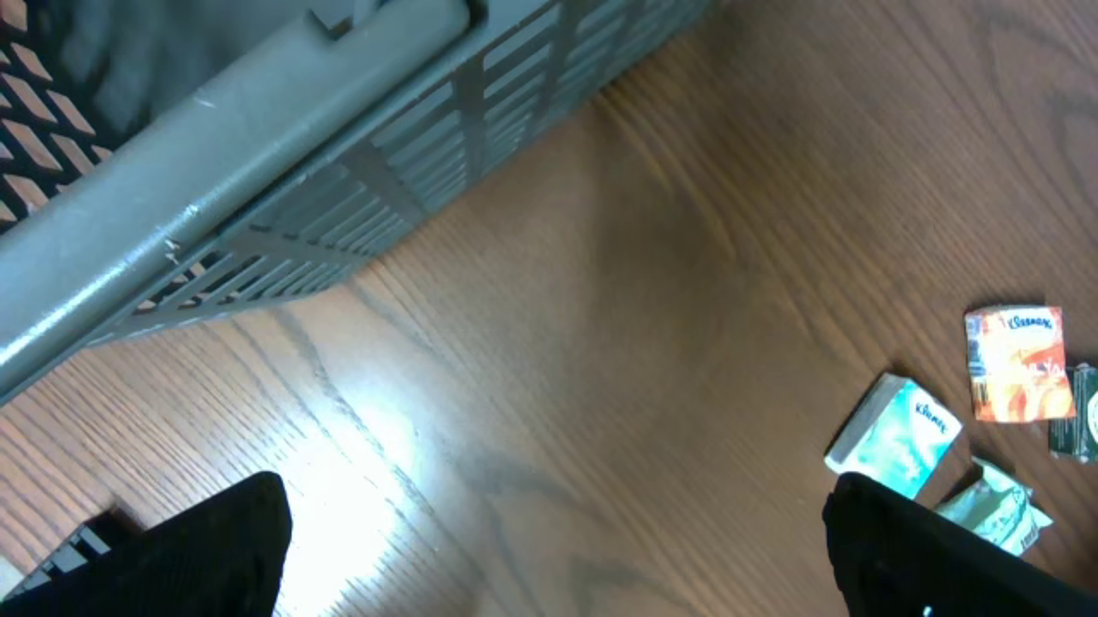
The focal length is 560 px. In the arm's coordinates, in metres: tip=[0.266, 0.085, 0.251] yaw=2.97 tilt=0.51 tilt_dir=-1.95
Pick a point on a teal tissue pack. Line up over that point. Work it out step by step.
Teal tissue pack: at (898, 436)
Going straight down, the gripper lands at: (505, 380)
Gap right in the image ≈ 0.243 m
Gap up in the image ≈ -0.033 m
Image right, in the arm's axes = (cos(yaw), sin(yaw)) = (cos(2.97), sin(2.97)) = (-0.985, 0.171)
Image up, in the arm's axes = (-sin(yaw), cos(yaw)) = (-0.171, -0.985)
Move = gap right × image right + gap up × image up = 0.243 × (-0.985, 0.171) + (-0.033) × (-0.171, -0.985) = (-0.234, 0.074) m
Goal = tip + move = (0.266, 0.085) + (-0.234, 0.074) = (0.032, 0.159) m
Length of the move = √((-0.234)² + 0.074²) = 0.245 m
Lined up before moving (within 0.02 m)? 0.245 ≥ 0.02, so no
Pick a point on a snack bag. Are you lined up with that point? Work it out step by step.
Snack bag: at (1016, 333)
Going straight down, the gripper lands at: (505, 380)
Gap right in the image ≈ 0.326 m
Gap up in the image ≈ 0.031 m
Image right, in the arm's axes = (cos(yaw), sin(yaw)) = (cos(2.97), sin(2.97)) = (-0.985, 0.171)
Image up, in the arm's axes = (-sin(yaw), cos(yaw)) = (-0.171, -0.985)
Move = gap right × image right + gap up × image up = 0.326 × (-0.985, 0.171) + 0.031 × (-0.171, -0.985) = (-0.326, 0.025) m
Goal = tip + move = (0.266, 0.085) + (-0.326, 0.025) = (-0.060, 0.110) m
Length of the move = √((-0.326)² + 0.025²) = 0.327 m
Lined up (within 0.02 m)? 0.327 ≥ 0.02, so no
